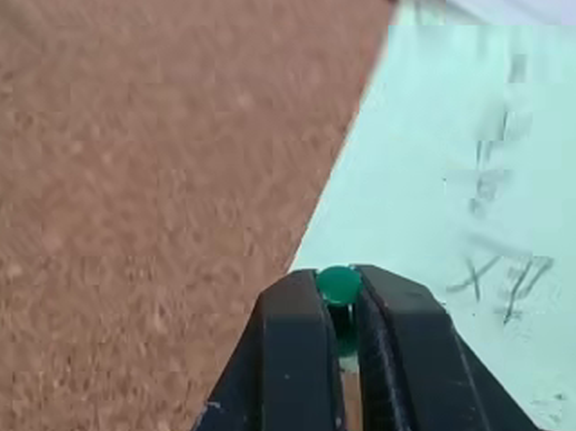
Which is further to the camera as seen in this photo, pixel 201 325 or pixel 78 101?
pixel 78 101

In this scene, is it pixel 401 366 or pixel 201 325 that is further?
pixel 201 325

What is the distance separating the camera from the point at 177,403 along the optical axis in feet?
0.460

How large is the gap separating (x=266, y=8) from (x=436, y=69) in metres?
0.115

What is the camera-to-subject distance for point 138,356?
14.7 cm

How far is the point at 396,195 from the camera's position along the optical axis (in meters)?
0.148

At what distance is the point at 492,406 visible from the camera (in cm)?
7.0

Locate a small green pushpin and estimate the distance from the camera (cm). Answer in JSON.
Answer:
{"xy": [336, 282], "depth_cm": 10.0}

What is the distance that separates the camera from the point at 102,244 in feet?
0.549

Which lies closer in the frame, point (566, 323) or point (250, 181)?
point (566, 323)

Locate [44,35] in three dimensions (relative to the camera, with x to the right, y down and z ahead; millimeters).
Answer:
(-79, -58, 227)

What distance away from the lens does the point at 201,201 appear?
0.181 m

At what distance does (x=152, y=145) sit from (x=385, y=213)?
77 millimetres

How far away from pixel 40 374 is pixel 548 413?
0.097 m

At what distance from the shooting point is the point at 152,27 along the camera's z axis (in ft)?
0.777

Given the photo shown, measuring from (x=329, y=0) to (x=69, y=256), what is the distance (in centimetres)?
14.8

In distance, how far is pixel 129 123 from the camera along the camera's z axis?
200 mm

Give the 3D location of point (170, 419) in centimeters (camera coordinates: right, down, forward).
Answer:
(-2.3, 4.0, 13.8)
